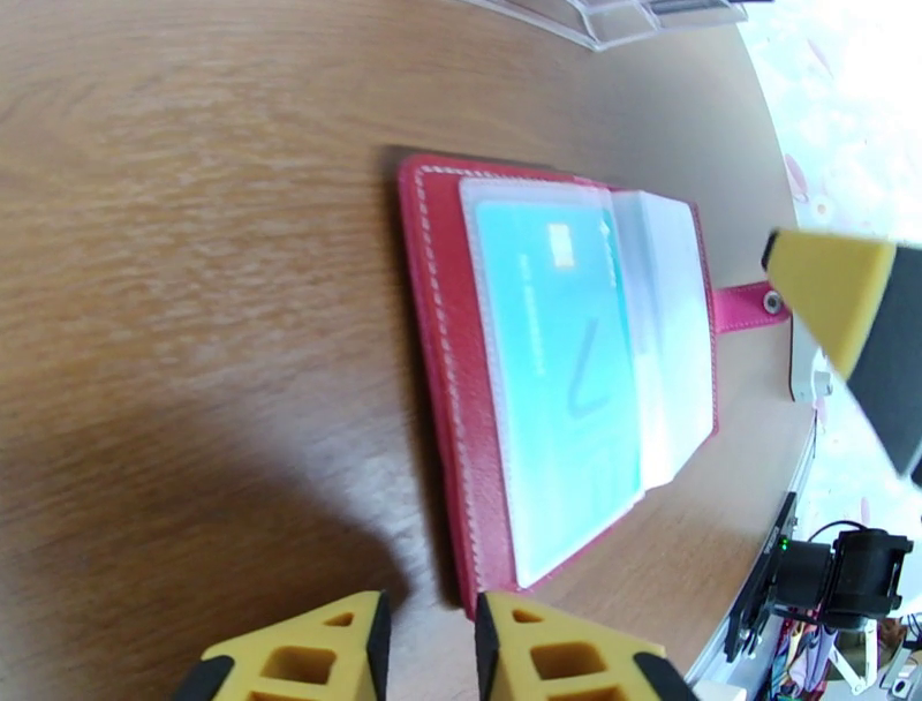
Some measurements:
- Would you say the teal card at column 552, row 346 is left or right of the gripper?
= right
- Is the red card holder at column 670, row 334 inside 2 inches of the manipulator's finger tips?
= no
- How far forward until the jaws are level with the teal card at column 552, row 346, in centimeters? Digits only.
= 4.3
